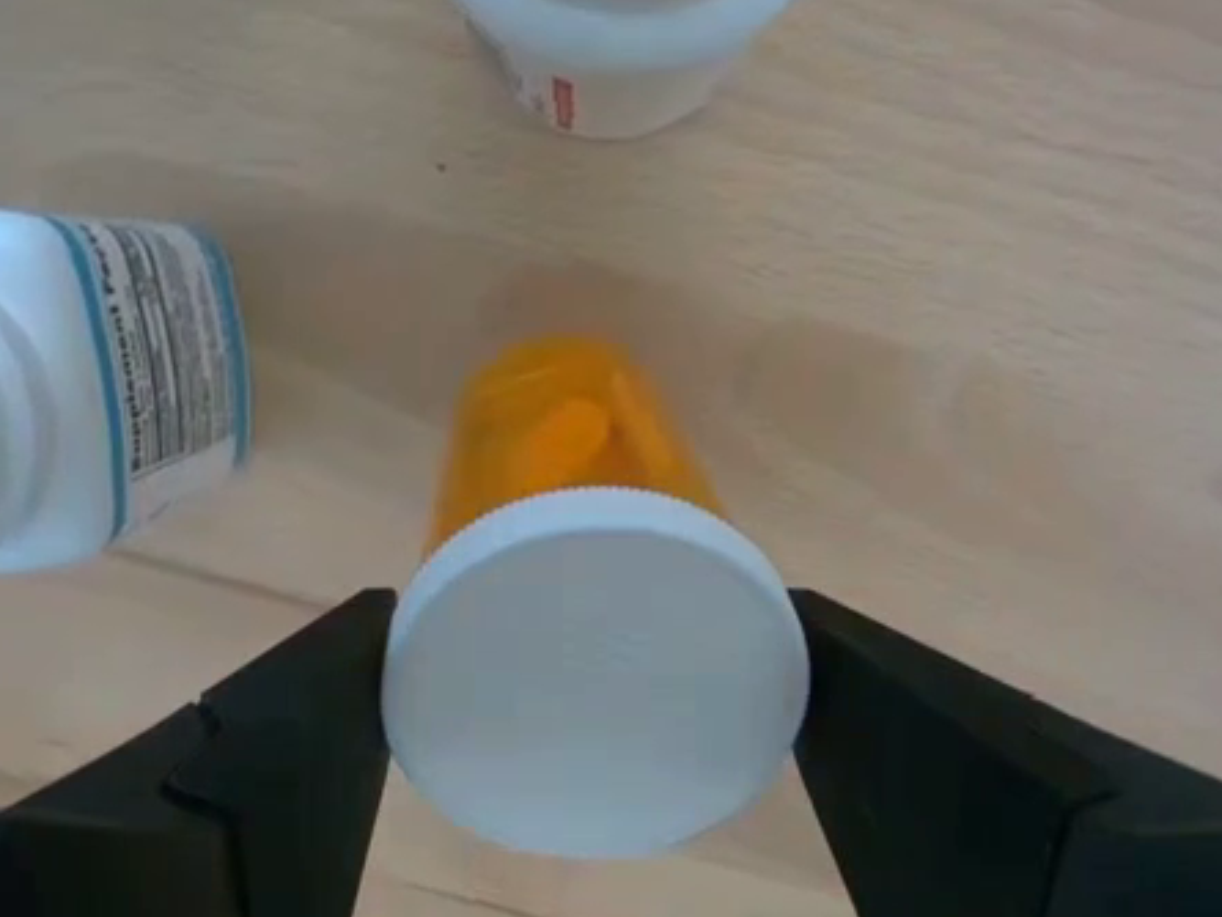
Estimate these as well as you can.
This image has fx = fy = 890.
Question: Distance of the white round cap at [602, 674] from the lens (centimetres)?
Answer: 9.0 centimetres

Question: Test: the white round cap at [602, 674] width greater than 2 centimetres?
Answer: yes

